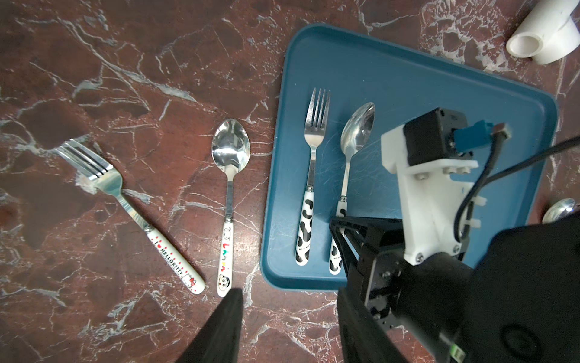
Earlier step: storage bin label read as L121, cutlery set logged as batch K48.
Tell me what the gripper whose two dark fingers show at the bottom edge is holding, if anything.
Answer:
Its fingers are apart and nothing is visible between them.
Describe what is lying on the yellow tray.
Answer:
The tray is blue, not yellow, and a fork and a spoon with black-and-white handles lie on it.
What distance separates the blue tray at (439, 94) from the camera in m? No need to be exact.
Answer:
Around 0.24 m
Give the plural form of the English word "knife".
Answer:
The plural of "knife" is "knives".
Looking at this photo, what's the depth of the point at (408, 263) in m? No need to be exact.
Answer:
Around 0.14 m
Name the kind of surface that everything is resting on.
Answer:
A reddish-brown marble-patterned tabletop
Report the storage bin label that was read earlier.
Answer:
L121
